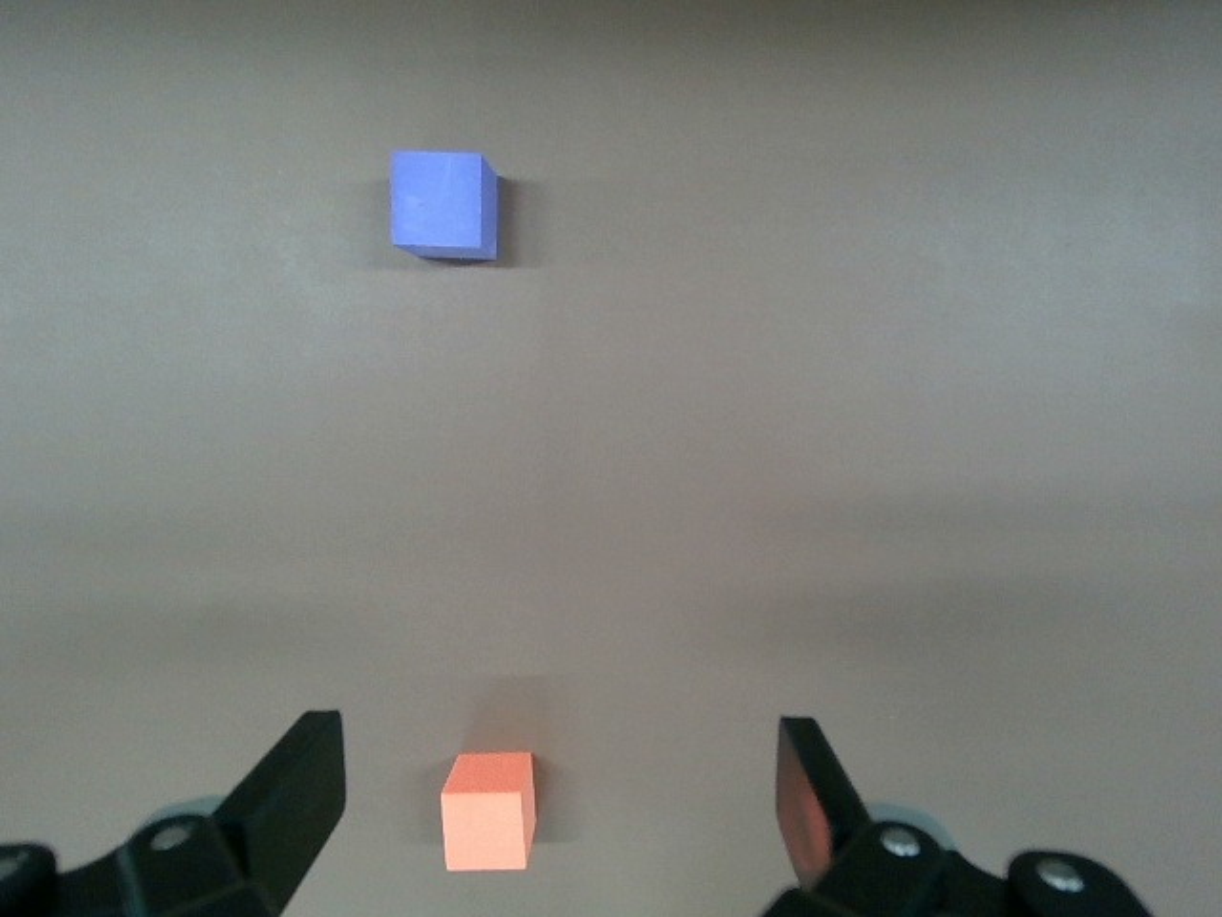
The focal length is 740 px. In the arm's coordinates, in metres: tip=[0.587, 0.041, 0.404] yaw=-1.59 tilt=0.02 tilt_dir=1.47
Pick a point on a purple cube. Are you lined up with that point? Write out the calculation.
Purple cube: at (442, 205)
Spot straight below the gripper: (607, 478)
Gap right in the image ≈ -0.104 m
Gap up in the image ≈ 0.191 m
Image right, in the arm's axes = (cos(yaw), sin(yaw)) = (cos(-1.59), sin(-1.59)) = (-0.019, -1.000)
Image up, in the arm's axes = (-sin(yaw), cos(yaw)) = (1.000, -0.019)
Move = gap right × image right + gap up × image up = -0.104 × (-0.019, -1.000) + 0.191 × (1.000, -0.019) = (0.193, 0.100) m
New position = tip + move = (0.587, 0.041) + (0.193, 0.100) = (0.780, 0.141) m
Distance to move = √(0.193² + 0.100²) = 0.217 m
Lined up (within 0.02 m)? 0.217 ≥ 0.02, so no
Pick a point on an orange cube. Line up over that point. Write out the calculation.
Orange cube: at (487, 809)
Spot straight below the gripper: (607, 478)
Gap right in the image ≈ -0.092 m
Gap up in the image ≈ -0.241 m
Image right, in the arm's axes = (cos(yaw), sin(yaw)) = (cos(-1.59), sin(-1.59)) = (-0.019, -1.000)
Image up, in the arm's axes = (-sin(yaw), cos(yaw)) = (1.000, -0.019)
Move = gap right × image right + gap up × image up = -0.092 × (-0.019, -1.000) + (-0.241) × (1.000, -0.019) = (-0.239, 0.097) m
New position = tip + move = (0.587, 0.041) + (-0.239, 0.097) = (0.348, 0.138) m
Distance to move = √((-0.239)² + 0.097²) = 0.258 m
Lined up already (within 0.02 m)? 0.258 ≥ 0.02, so no
